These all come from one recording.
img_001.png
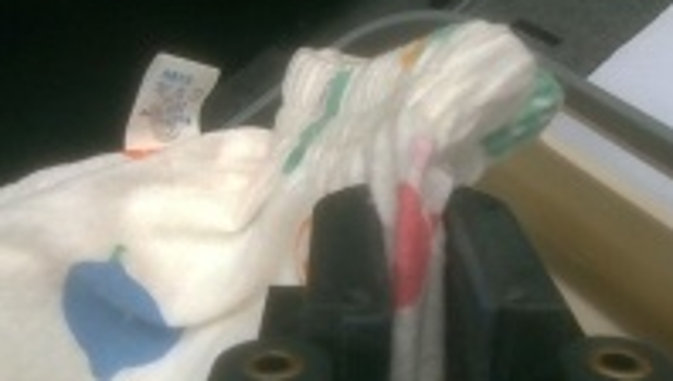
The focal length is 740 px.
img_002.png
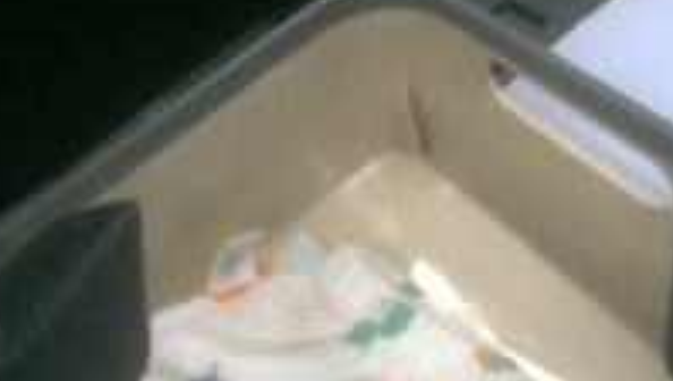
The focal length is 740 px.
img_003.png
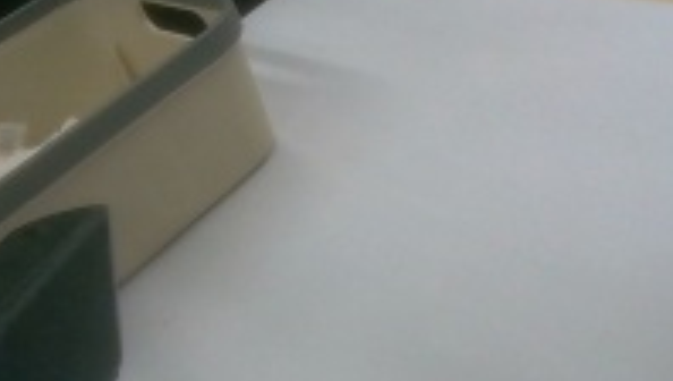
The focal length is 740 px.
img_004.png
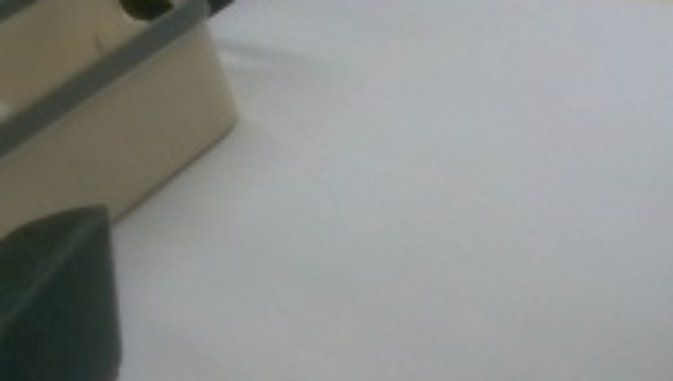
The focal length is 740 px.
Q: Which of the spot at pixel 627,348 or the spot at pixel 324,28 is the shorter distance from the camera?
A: The spot at pixel 627,348
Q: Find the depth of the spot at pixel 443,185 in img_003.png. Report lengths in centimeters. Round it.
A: About 36 cm
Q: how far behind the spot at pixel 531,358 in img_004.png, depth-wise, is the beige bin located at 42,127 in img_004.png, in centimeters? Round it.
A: About 9 cm
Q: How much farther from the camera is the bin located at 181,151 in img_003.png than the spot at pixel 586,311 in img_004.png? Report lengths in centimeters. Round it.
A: 9 cm
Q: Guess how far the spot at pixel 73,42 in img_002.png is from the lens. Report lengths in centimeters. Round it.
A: About 105 cm
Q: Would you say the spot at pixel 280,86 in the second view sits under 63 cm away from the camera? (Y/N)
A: Y
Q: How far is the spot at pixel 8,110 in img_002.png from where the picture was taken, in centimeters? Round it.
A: About 103 cm
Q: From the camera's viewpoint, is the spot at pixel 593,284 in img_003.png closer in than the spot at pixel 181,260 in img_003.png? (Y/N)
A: Y
